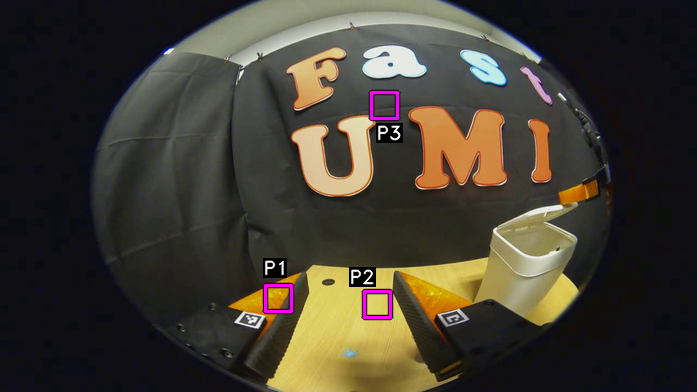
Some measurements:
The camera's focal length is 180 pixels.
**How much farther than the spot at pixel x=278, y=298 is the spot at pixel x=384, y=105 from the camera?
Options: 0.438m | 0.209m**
0.438m

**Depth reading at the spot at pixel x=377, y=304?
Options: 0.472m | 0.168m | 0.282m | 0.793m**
0.472m

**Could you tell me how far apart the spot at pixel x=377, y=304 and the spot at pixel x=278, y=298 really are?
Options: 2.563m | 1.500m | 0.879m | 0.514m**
0.514m

